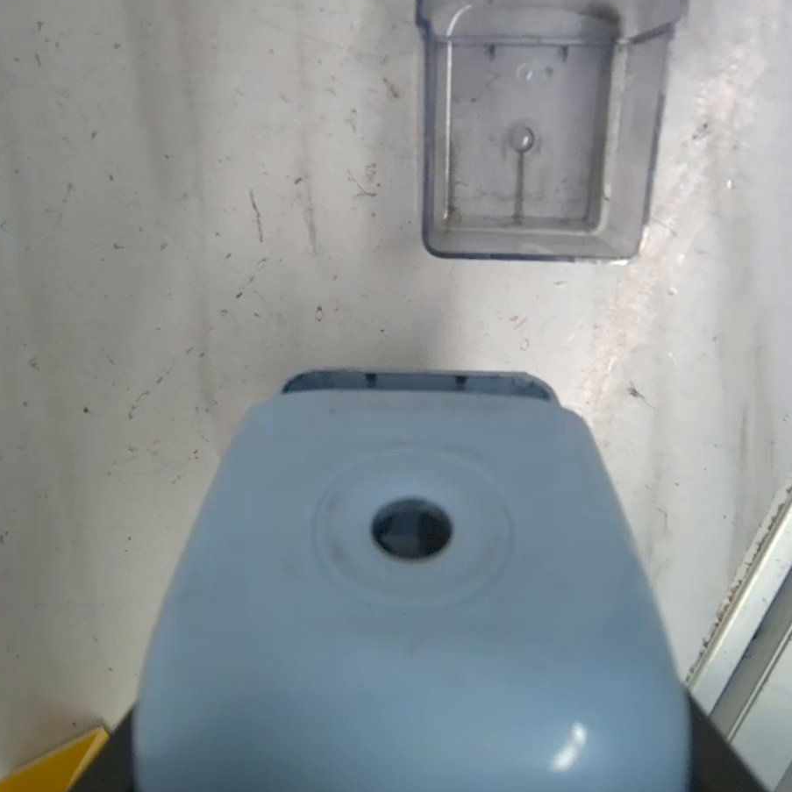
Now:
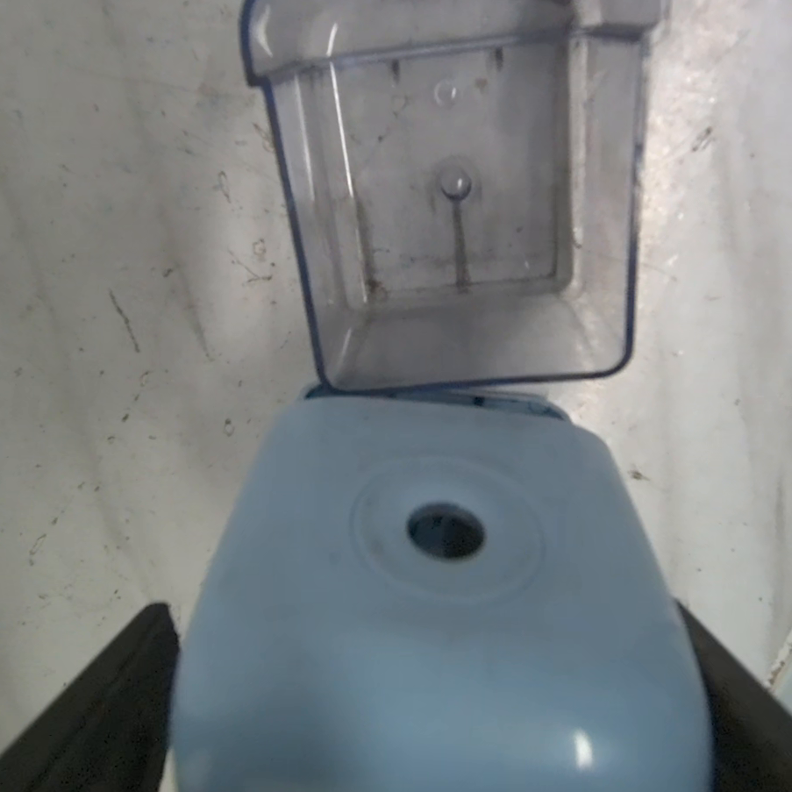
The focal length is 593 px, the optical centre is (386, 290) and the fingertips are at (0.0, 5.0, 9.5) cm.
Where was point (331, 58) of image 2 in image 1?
[449, 37]
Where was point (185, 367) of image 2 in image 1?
[295, 258]
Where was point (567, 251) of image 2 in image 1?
[597, 201]
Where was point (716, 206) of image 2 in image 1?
[707, 181]
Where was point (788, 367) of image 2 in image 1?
[754, 314]
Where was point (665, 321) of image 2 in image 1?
[664, 265]
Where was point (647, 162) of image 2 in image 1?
[661, 142]
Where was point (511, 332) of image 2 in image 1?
[548, 261]
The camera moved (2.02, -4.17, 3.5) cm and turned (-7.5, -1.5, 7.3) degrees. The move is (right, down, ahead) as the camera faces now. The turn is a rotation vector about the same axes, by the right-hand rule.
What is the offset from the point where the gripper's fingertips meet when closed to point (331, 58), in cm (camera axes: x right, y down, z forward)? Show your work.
Match in image 1: (449, 37)
Lens distortion: small, but non-square pixels can throw off triangulation
Depth by eye ≈ 10.5 cm
Right of the camera ≈ -1.0 cm
Down from the camera ≈ -3.9 cm
Offset = (right, down, depth) − fingertips = (-1.0, -3.9, 10.5) − (0.0, 5.0, 9.5) = (-1.0, -8.9, 1.0) cm
Between the fingers? no
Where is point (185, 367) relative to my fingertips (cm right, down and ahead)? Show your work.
Match in image 1: (295, 258)
Lens distortion: small
Corrected for the turn = (295, 258) rotated by (7.5, 1.5, -7.3) degrees = (301, 191)
Parallax in y = 191 − 367 = -176 px
Pixels from centre = 191 − 290 = -99 px
Depth = (focal length × move down − pixels from centre × move ahead) ÷ parallax = (593 × (-4.17) − (-99) × 3.5) ÷ (-176) = (-2472.81 − (-346.5)) ÷ (-176) = -2126.31 ÷ (-176) = 12.1 cm
Right of the camera = (x − centre x) × depth ÷ focal length = (185 − 386) × 12.1 ÷ 593 = -4.1 cm
Down from the camera = (y − centre y) × depth ÷ focal length = (367 − 290) × 12.1 ÷ 593 = 1.6 cm
Offset = (right, down, depth) − fingertips = (-4.1, 1.6, 12.1) − (0.0, 5.0, 9.5) = (-4.1, -3.4, 2.6) cm
Between the fingers? no
